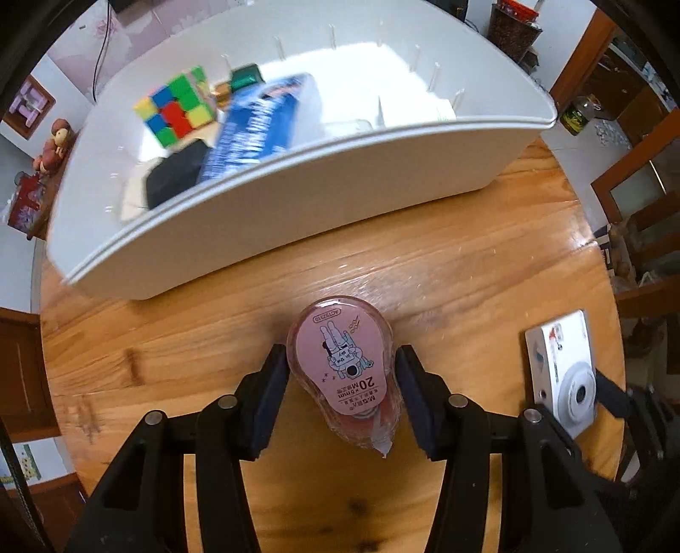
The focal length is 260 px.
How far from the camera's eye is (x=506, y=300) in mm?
143

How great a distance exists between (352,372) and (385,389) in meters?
0.015

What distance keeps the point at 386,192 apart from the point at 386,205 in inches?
0.74

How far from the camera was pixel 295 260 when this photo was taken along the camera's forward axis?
15.4 cm

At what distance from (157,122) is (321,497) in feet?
0.972

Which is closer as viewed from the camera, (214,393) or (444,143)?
(444,143)

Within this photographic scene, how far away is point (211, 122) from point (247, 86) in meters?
0.041

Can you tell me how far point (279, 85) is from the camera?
117 mm

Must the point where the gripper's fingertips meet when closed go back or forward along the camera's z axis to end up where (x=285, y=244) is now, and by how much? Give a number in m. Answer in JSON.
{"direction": "forward", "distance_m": 0.026}

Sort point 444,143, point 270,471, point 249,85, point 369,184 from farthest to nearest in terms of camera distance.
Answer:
point 249,85 → point 270,471 → point 369,184 → point 444,143

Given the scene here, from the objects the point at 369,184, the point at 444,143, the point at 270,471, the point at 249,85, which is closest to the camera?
the point at 444,143

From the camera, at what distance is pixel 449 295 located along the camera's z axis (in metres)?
0.146

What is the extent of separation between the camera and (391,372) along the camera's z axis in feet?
0.333

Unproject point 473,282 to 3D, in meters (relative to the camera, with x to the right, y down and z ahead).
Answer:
(0.082, -0.001, 0.146)

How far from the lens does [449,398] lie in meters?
0.075

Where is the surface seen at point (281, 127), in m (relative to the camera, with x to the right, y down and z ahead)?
(-0.028, -0.076, 0.107)

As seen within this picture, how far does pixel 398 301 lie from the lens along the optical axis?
147 mm

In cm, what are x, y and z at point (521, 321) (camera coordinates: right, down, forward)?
(11.8, 2.4, 14.0)

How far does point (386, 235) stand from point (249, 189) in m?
0.093

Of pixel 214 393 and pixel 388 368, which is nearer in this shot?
pixel 388 368

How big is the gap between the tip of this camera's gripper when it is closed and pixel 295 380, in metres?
0.034

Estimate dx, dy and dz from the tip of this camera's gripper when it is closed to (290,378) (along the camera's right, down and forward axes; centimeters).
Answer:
(-2.9, 1.9, 1.1)

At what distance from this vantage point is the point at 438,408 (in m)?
0.072

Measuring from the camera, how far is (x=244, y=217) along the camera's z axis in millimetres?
101

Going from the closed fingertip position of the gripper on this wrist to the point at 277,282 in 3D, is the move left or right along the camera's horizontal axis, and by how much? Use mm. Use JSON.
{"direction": "left", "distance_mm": 37}

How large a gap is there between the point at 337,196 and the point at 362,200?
0.057 ft

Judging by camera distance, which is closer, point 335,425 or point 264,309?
point 335,425
